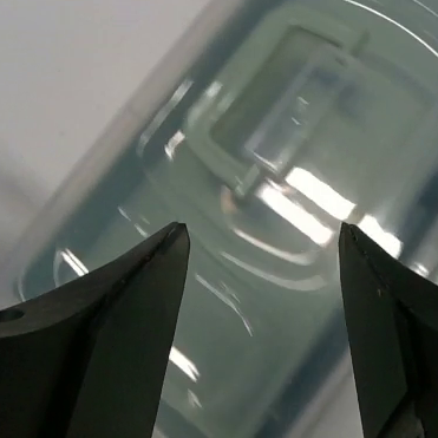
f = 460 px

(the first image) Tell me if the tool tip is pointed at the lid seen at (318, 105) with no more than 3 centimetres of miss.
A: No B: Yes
A
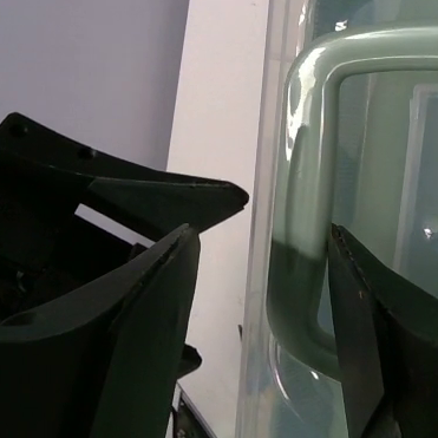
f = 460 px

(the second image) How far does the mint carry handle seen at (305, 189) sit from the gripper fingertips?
2.0 centimetres
